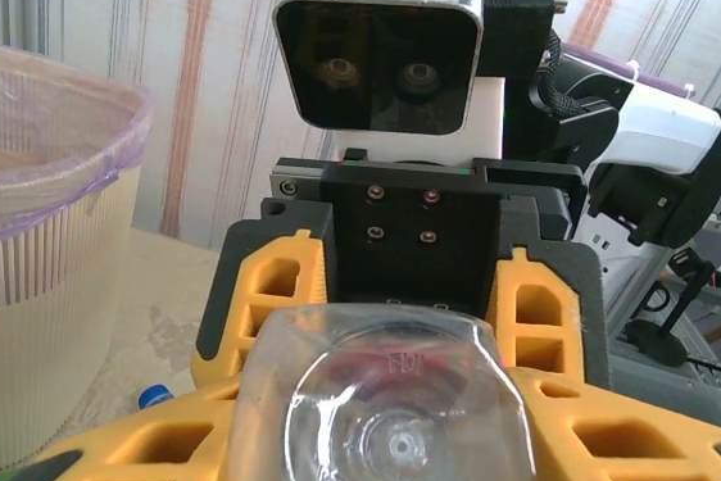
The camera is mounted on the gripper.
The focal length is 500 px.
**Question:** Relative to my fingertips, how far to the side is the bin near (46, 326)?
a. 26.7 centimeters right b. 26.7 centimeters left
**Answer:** b.

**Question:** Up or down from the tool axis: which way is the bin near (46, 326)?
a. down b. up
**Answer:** a.

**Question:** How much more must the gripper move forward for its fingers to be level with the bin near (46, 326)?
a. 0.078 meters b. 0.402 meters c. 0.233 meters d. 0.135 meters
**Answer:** c.

